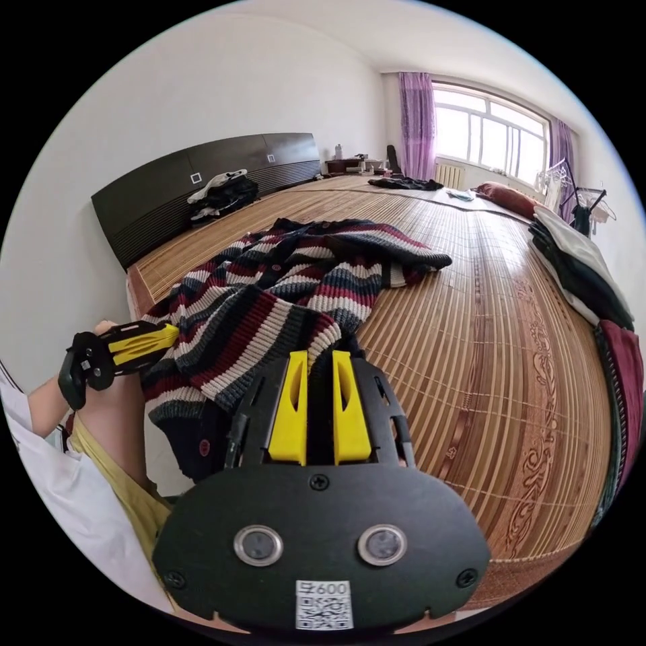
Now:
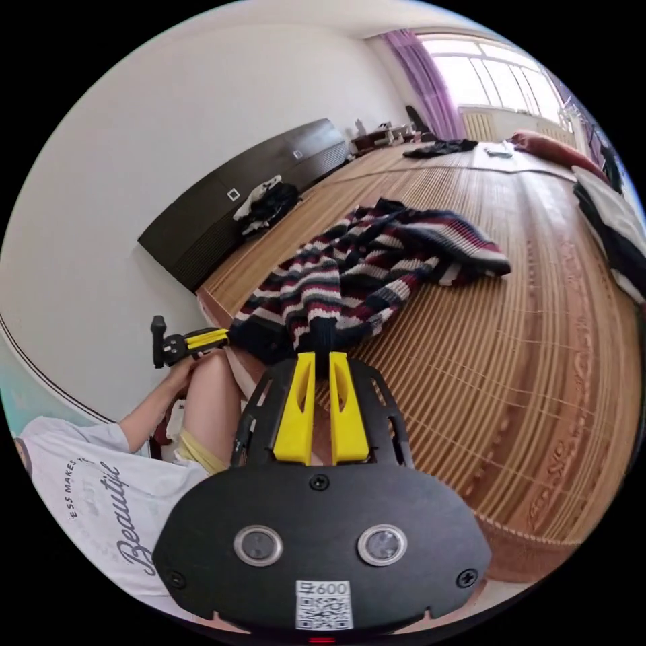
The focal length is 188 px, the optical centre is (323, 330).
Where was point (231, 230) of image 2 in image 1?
[181, 213]
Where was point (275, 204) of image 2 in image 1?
[232, 195]
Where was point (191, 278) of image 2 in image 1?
[127, 253]
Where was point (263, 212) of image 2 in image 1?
[217, 200]
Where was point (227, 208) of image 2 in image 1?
[185, 190]
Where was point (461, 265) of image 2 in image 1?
[402, 265]
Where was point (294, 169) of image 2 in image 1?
[262, 170]
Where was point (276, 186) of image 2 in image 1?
[239, 178]
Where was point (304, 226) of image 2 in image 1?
[253, 220]
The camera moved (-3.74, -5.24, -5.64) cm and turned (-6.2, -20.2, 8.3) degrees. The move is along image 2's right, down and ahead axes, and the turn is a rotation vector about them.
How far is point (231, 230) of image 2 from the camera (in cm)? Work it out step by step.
In image 1: (181, 213)
Lens distortion: too large to triangulate
Depth by eye ≈ 131.6 cm
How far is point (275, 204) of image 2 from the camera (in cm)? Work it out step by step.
In image 1: (232, 195)
Lens distortion: too large to triangulate
Depth by eye ≈ 101.5 cm
